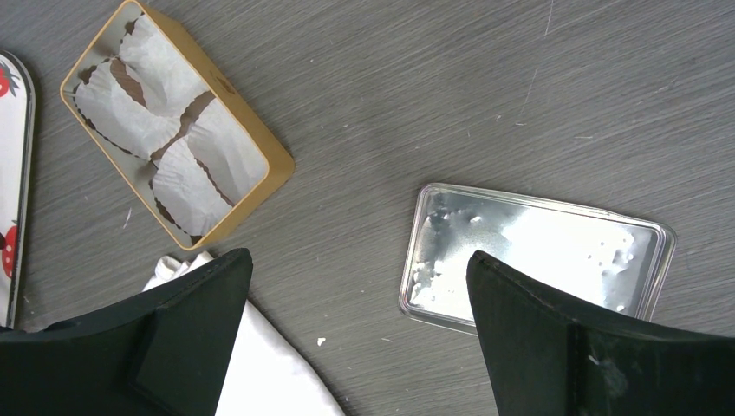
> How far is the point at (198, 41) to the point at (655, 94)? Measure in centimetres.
38.4
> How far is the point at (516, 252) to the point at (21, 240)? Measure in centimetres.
52.7
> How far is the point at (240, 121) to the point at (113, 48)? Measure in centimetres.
15.8
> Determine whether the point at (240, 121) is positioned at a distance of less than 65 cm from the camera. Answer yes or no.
yes
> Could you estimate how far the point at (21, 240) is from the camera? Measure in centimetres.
42.1
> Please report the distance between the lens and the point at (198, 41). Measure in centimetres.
34.8
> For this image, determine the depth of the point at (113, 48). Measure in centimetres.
34.0
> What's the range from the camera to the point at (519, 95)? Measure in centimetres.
29.4
